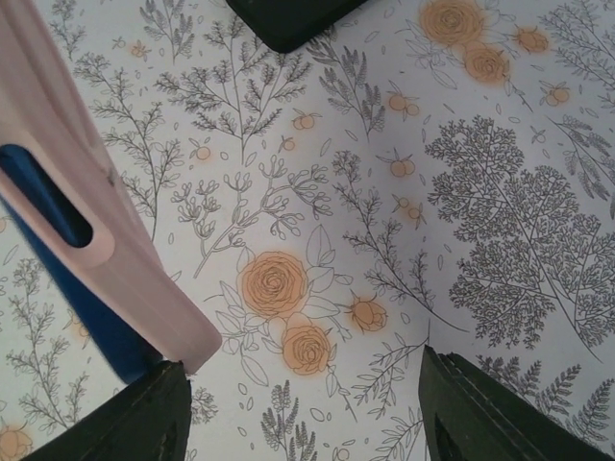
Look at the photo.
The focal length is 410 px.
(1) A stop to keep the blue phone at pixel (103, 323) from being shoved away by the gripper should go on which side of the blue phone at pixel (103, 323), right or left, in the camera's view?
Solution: left
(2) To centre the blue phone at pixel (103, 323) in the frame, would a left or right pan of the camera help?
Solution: left
